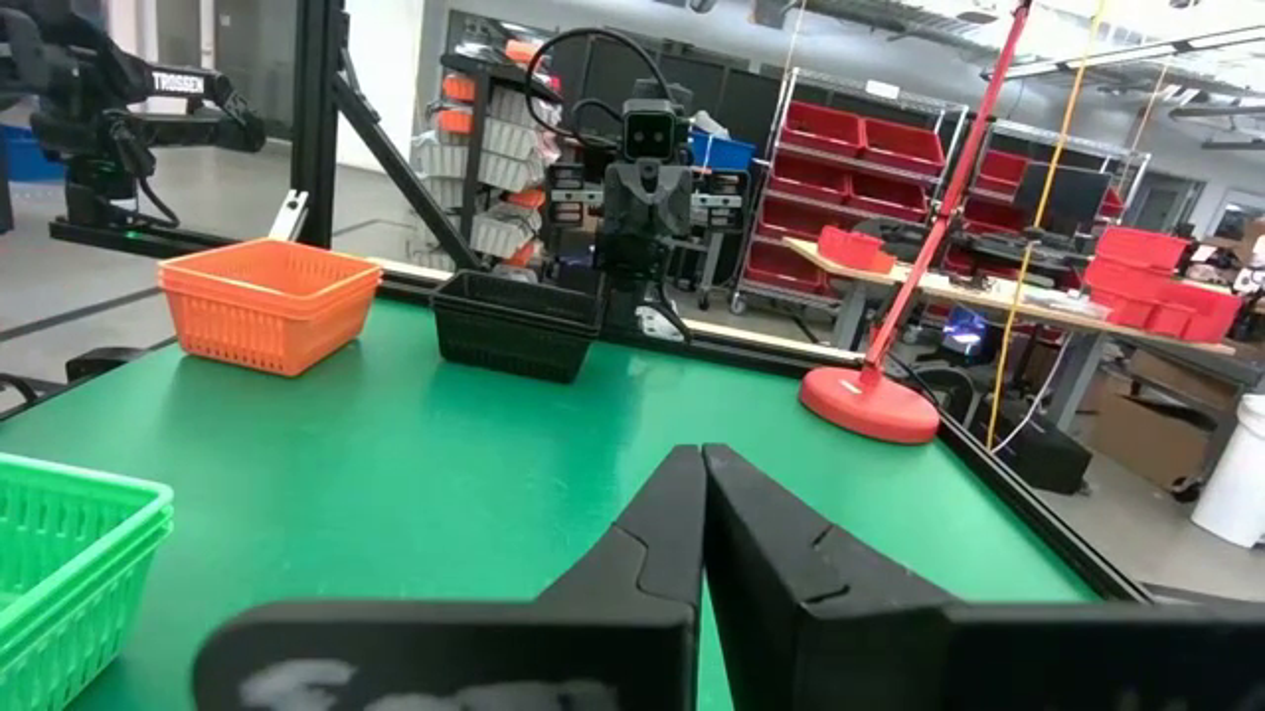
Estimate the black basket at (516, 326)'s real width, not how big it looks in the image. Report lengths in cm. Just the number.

13.7

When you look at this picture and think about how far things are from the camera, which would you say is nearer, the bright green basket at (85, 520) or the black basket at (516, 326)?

bright green basket

